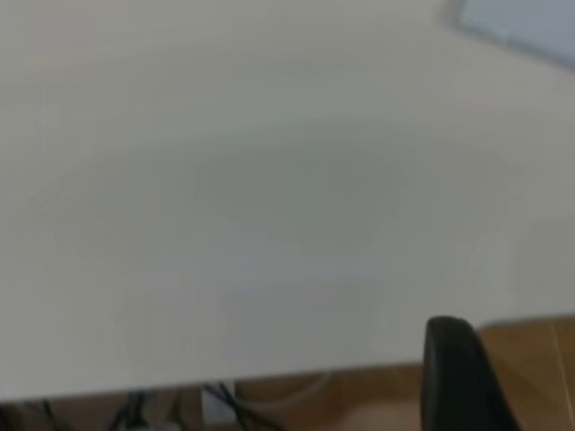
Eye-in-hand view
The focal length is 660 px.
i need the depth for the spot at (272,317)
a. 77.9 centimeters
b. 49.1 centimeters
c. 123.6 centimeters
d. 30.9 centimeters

b.

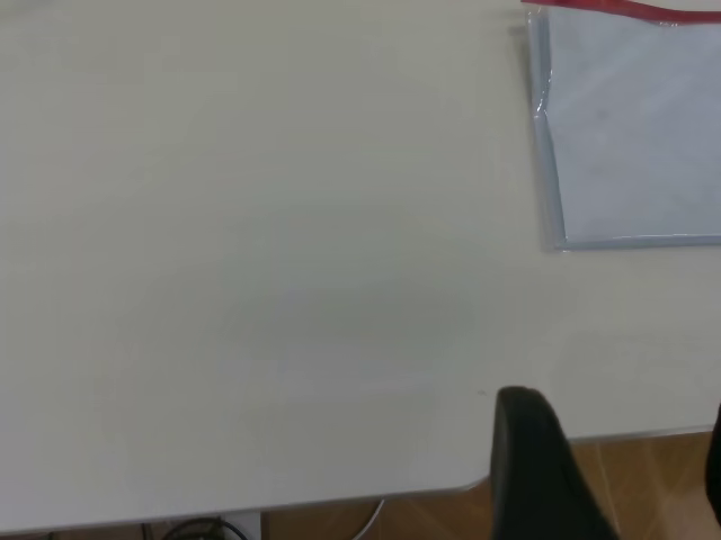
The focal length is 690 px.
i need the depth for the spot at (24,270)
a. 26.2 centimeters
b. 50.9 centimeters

b.

